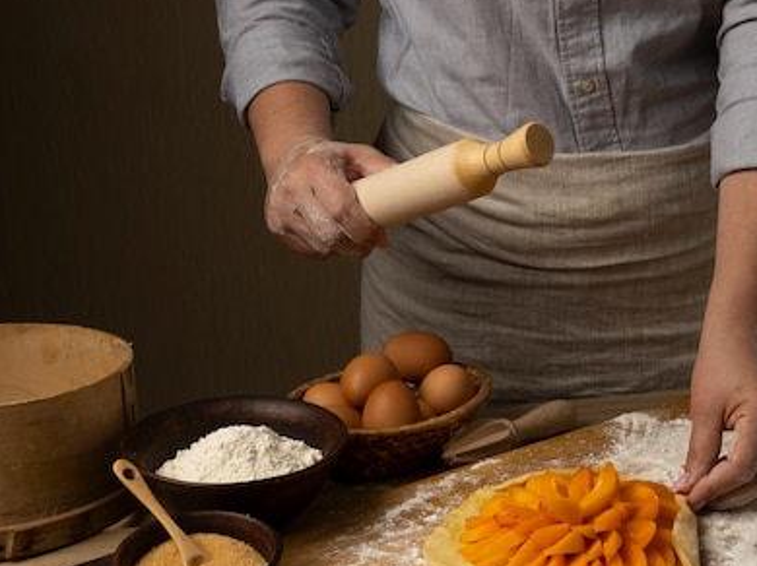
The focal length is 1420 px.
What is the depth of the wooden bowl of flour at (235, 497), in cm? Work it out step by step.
Edges: (122, 442), (331, 468)
Actual span ≈ 22.5 cm
Apparent span = √((331 − 122)² + (468 − 442)²) = 211 px
Distance = focal length × actual span ÷ apparent span = 1420 × 22.5 ÷ 211 = 151.4 cm
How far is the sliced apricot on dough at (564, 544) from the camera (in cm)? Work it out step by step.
Edges: (543, 555), (582, 535)
Actual span ≈ 4.3 cm
Apparent span = √((582 − 543)² + (555 − 535)²) = 44 px
Distance = focal length × actual span ÷ apparent span = 1420 × 4.3 ÷ 44 = 138.8 cm
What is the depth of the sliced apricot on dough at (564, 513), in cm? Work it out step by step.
Edges: (540, 503), (582, 514)
Actual span ≈ 4.4 cm
Apparent span = √((582 − 540)² + (514 − 503)²) = 43 px
Distance = focal length × actual span ÷ apparent span = 1420 × 4.4 ÷ 43 = 145.3 cm
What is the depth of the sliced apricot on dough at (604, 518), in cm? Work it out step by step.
Edges: (592, 529), (626, 507)
Actual span ≈ 4.1 cm
Apparent span = √((626 − 592)² + (529 − 507)²) = 40 px
Distance = focal length × actual span ÷ apparent span = 1420 × 4.1 ÷ 40 = 145.5 cm
